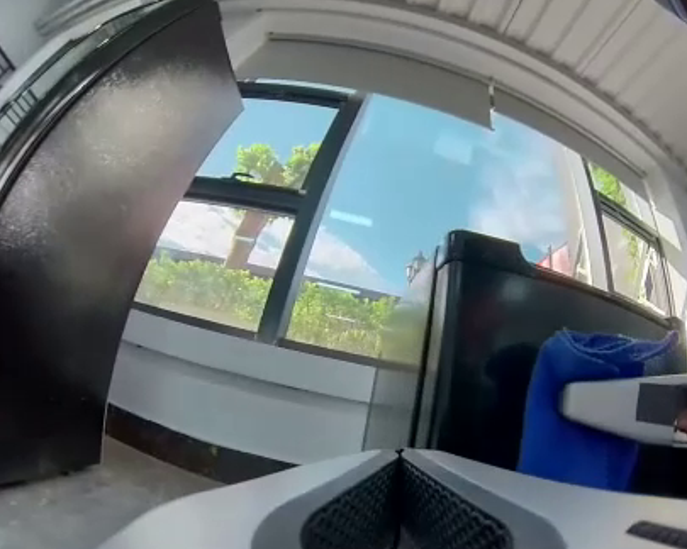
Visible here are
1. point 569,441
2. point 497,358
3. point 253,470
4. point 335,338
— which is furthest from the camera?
point 335,338

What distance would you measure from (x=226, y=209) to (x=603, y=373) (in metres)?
1.411

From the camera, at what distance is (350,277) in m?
1.118

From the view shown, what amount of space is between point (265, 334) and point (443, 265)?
2.763 feet

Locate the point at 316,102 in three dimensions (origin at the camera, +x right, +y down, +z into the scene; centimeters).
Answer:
(-19.9, -107.4, 153.5)

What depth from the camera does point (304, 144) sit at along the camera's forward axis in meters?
1.408

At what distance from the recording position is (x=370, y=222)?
4.051ft

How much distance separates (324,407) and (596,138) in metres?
2.881

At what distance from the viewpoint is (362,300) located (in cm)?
107.9

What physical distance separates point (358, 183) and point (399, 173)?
0.243 metres

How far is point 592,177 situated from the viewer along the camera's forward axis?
1.420 meters

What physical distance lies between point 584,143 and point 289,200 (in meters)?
2.314

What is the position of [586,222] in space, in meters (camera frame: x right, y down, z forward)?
(1.627, -0.450, 1.313)

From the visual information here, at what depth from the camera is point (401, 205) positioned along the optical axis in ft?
4.222

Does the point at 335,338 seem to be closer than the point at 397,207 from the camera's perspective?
Yes

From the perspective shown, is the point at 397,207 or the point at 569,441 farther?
the point at 397,207

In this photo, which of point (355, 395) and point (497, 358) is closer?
point (497, 358)

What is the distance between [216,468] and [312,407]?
1.053 ft

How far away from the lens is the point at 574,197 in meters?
1.464

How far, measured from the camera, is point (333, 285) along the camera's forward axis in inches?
43.44

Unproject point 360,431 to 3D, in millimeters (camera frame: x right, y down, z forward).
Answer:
(31, 403, 584)

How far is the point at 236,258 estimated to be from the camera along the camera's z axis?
3.764 ft

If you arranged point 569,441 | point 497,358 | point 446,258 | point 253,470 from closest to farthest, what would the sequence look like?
point 569,441 < point 497,358 < point 446,258 < point 253,470
